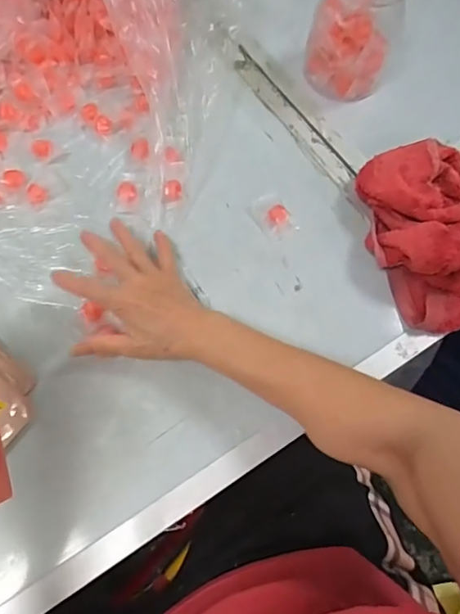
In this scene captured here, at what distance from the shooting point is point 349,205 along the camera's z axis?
54.3 cm

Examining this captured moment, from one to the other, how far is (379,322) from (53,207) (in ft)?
1.22

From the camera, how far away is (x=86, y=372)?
46.0cm

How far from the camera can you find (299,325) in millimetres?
489

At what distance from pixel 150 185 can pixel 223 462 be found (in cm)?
30.5

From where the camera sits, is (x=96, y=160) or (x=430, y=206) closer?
(x=430, y=206)

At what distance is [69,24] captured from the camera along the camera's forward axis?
0.58 m

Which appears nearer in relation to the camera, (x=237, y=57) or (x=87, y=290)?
(x=87, y=290)

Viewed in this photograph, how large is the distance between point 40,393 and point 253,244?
0.875 ft

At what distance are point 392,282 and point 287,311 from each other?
11.6 cm

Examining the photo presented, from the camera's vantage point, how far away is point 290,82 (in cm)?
60.4

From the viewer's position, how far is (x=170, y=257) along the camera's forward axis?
48.5 centimetres

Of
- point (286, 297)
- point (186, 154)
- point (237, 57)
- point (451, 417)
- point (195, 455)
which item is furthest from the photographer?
point (237, 57)

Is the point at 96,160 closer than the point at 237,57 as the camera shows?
Yes

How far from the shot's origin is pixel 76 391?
1.491ft

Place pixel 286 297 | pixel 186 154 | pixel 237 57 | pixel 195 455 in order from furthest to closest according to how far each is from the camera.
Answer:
1. pixel 237 57
2. pixel 186 154
3. pixel 286 297
4. pixel 195 455

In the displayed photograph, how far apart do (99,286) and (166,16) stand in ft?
1.12

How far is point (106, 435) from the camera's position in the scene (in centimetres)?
44.5

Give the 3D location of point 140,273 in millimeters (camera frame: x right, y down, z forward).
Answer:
(-88, -33, 460)

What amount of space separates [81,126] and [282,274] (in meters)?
0.30

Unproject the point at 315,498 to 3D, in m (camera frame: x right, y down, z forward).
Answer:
(0.091, 0.203, 0.506)

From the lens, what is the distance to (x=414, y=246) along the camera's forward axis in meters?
0.47

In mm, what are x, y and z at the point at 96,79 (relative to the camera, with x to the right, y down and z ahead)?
(-165, -281, 581)
